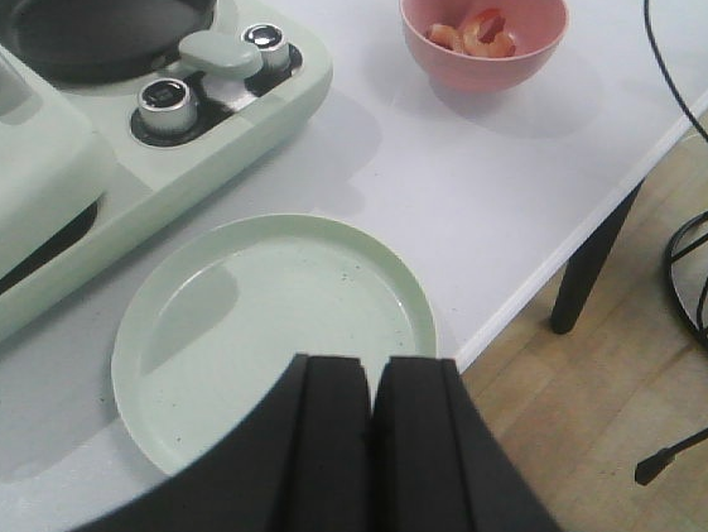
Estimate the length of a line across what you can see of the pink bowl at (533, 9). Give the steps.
Physical size ≈ 12.3 cm
Opposite edges: (405, 38), (560, 38)
Size in pixels = 560 - 405 = 155 px
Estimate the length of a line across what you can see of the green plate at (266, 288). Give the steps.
Physical size ≈ 18.2 cm
Opposite edges: (113, 383), (405, 266)
Size in pixels = sqrt((405 - 113)^2 + (383 - 266)^2) = 315 px
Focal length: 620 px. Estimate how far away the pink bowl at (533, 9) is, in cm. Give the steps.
Depth = focal length * physical size / size in pixels = 620 * 12.3 / 155 = 49.2 cm
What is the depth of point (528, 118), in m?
0.510
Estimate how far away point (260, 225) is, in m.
0.410
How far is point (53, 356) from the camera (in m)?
0.369
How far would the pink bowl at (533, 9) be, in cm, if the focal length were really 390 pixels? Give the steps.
Depth = focal length * physical size / size in pixels = 390 * 12.3 / 155 = 30.9 cm
